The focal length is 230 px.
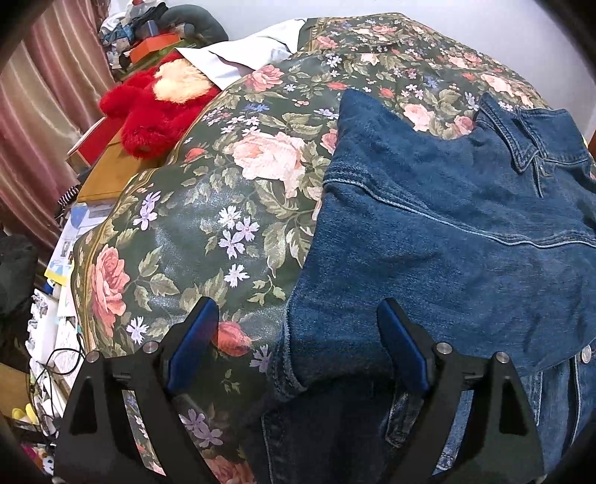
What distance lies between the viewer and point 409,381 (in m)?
0.064

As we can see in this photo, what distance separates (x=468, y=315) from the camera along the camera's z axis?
0.339 feet

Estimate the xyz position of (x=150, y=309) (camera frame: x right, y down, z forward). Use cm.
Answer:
(-7.9, 3.7, 10.0)

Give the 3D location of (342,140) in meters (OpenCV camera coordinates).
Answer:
(0.029, -0.065, 0.138)

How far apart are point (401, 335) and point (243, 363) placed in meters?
0.077

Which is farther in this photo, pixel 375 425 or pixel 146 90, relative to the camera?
pixel 146 90

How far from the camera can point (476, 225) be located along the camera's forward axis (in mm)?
131

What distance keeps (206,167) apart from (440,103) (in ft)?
0.930

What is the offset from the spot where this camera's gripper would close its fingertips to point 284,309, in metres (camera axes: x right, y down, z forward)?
(-0.007, 0.001, -0.015)

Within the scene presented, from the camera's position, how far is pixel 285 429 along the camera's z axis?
8.5cm

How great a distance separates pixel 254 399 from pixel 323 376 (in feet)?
0.125

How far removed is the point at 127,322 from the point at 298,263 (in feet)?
0.351

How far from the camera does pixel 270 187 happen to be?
13.7 centimetres

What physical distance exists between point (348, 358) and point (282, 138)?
152mm

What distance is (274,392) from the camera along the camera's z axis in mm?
94

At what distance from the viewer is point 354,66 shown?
0.240 metres

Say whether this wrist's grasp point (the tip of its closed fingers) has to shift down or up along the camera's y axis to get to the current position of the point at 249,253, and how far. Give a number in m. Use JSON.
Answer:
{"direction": "up", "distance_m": 0.028}

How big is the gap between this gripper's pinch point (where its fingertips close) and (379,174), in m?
0.091

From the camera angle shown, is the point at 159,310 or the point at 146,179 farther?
the point at 146,179

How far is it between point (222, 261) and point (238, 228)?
0.067ft

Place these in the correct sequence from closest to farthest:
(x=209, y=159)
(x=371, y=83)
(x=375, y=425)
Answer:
(x=375, y=425)
(x=209, y=159)
(x=371, y=83)

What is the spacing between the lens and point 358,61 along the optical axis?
24.1 cm

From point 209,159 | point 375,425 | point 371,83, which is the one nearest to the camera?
point 375,425

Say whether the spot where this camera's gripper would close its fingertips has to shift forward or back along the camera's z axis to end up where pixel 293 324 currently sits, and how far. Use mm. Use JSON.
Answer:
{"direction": "back", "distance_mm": 27}

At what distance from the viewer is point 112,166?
0.330 meters

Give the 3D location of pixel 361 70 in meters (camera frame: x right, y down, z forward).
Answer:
(0.085, -0.231, 0.239)

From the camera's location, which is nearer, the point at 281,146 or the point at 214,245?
the point at 214,245
